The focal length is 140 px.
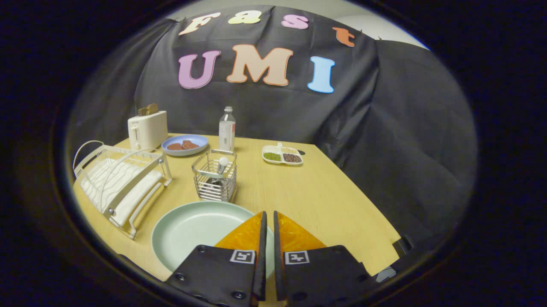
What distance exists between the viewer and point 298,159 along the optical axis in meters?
0.543

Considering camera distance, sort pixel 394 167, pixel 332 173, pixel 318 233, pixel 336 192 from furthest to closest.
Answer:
pixel 394 167 → pixel 332 173 → pixel 336 192 → pixel 318 233

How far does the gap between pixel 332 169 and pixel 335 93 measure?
0.580 meters

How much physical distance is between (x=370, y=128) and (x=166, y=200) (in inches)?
44.63

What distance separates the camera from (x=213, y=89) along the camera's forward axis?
26.36 inches

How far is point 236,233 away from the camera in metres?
0.096

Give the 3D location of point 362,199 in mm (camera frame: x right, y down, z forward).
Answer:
(268, 146, 360)

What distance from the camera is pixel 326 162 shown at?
1.864 feet

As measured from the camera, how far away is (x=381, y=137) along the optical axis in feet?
2.376

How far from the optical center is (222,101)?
27.88 inches

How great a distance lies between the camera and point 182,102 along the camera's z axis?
2.203 feet

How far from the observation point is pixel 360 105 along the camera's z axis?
0.762 metres

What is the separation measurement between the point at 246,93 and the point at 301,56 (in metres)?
0.443

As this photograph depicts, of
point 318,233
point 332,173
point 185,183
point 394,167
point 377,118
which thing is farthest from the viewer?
point 377,118

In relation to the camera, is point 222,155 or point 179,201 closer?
point 179,201

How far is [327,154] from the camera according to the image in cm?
89.0

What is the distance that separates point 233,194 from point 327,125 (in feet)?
2.426

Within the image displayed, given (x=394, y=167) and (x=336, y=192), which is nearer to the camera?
(x=336, y=192)

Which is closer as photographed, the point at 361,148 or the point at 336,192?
the point at 336,192

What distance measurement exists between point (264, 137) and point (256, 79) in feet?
1.320

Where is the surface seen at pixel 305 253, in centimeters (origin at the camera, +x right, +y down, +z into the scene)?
(1.7, 6.4, 6.2)

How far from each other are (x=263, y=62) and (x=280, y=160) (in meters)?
0.666

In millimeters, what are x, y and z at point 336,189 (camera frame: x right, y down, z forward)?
(190, 109, 404)
